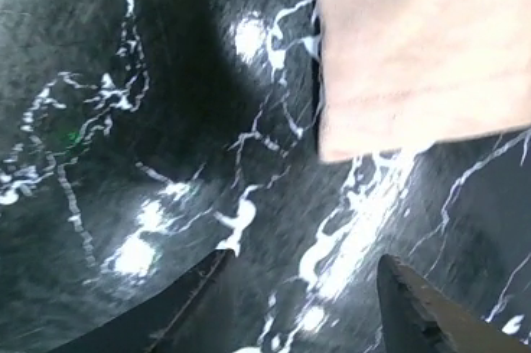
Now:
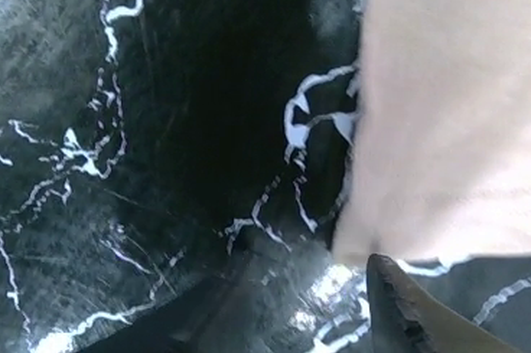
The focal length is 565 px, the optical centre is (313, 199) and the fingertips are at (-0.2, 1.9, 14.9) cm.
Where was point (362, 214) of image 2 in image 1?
[337, 117]
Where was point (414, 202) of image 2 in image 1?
[377, 102]
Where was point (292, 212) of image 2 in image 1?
[283, 123]
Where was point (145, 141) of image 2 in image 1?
[163, 77]
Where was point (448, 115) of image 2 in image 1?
[389, 28]
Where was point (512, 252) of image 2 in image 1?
[463, 136]
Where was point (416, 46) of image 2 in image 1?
out of view
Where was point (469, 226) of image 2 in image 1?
[424, 118]
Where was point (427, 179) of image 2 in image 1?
[383, 82]
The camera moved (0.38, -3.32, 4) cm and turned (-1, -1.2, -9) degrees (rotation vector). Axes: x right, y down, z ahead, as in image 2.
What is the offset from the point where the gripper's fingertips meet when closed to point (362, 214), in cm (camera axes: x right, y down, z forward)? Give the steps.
In image 1: (337, 117)
Lens distortion: small
With the camera's turn undone = (337, 117) rotated by (1, 1.2, 9) degrees = (362, 113)
Shift in y = 113 - 214 = -101 px
Pixels from centre = 113 - 199 = -86 px
Depth = (focal length * move down - pixels from centre * move ahead) / shift = (565 * (-3.32) - (-86) * 4) / (-101) = (-1875.8 - (-344)) / (-101) = -1531.8 / (-101) = 15.2 cm
Right of the camera = (x - centre x) * depth / focal length = (362 - 313) * 15.2 / 565 = 1.3 cm
Down from the camera = (y - centre y) * depth / focal length = (214 - 199) * 15.2 / 565 = 0.4 cm
From the fingertips = (right, down, depth) - fingertips = (1.3, 0.4, 15.2) - (-0.2, 1.9, 14.9) = (1.5, -1.5, 0.3) cm
Between the fingers? maybe
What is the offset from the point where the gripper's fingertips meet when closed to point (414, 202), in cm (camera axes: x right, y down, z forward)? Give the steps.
In image 1: (377, 102)
Lens distortion: small
With the camera's turn undone = (377, 102) rotated by (1, 1.2, 9) degrees = (404, 104)
Shift in y = 104 - 202 = -98 px
Pixels from centre = 104 - 199 = -95 px
Depth = (focal length * move down - pixels from centre * move ahead) / shift = (565 * (-3.32) - (-95) * 4) / (-98) = (-1875.8 - (-380)) / (-98) = -1495.8 / (-98) = 15.3 cm
Right of the camera = (x - centre x) * depth / focal length = (414 - 313) * 15.3 / 565 = 2.7 cm
Down from the camera = (y - centre y) * depth / focal length = (202 - 199) * 15.3 / 565 = 0.1 cm
From the fingertips = (right, down, depth) - fingertips = (2.7, 0.1, 15.3) - (-0.2, 1.9, 14.9) = (2.9, -1.8, 0.4) cm
Between the fingers? no
